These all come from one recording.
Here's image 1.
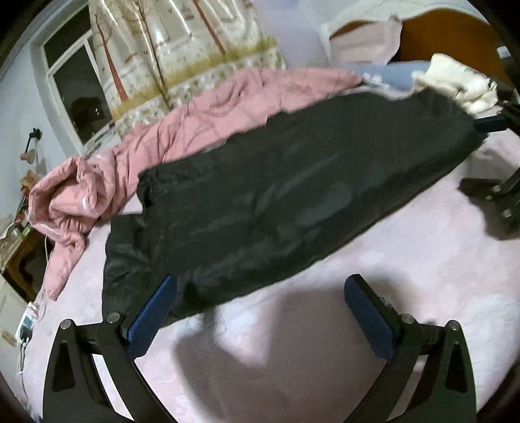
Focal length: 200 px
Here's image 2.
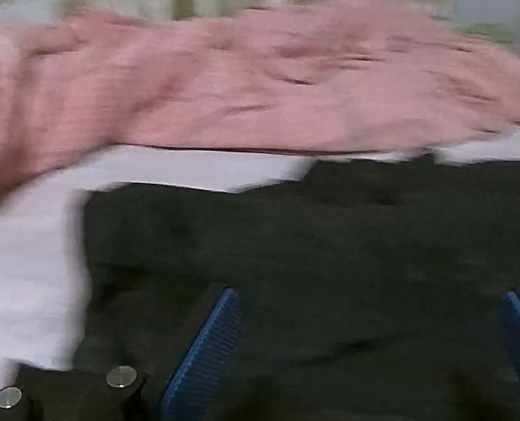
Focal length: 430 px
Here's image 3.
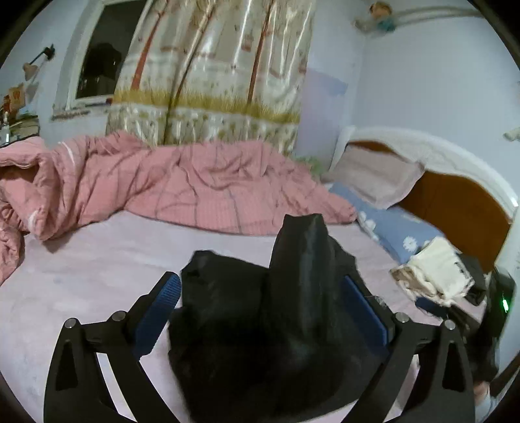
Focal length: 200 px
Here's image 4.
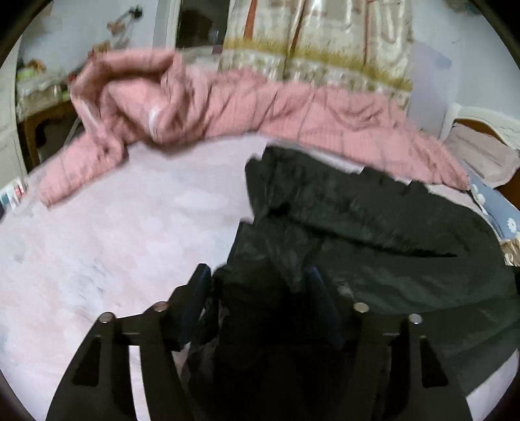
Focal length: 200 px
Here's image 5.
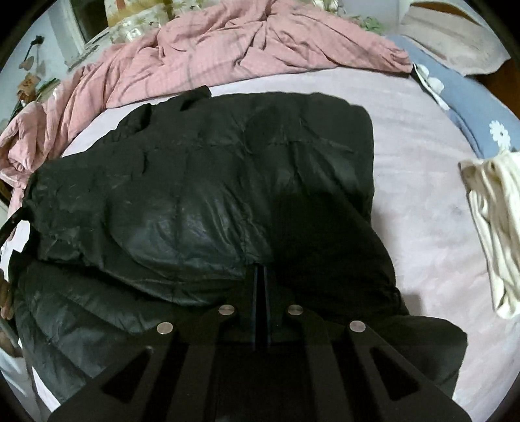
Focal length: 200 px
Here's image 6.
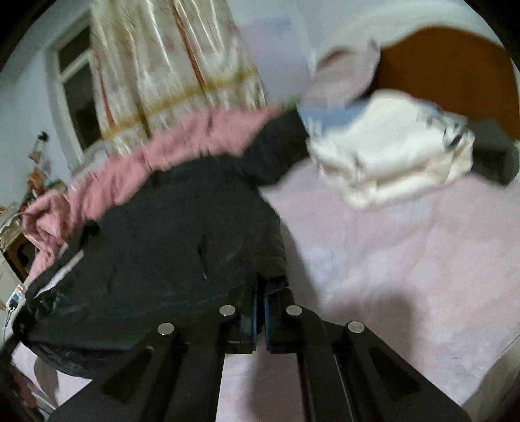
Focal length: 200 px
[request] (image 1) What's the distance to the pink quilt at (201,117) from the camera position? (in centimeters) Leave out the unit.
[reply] 64.4
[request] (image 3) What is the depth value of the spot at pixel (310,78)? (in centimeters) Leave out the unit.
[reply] 113.4
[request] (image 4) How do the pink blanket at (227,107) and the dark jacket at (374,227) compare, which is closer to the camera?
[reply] dark jacket
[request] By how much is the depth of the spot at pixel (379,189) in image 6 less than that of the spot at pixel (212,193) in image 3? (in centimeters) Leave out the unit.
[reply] 35.6
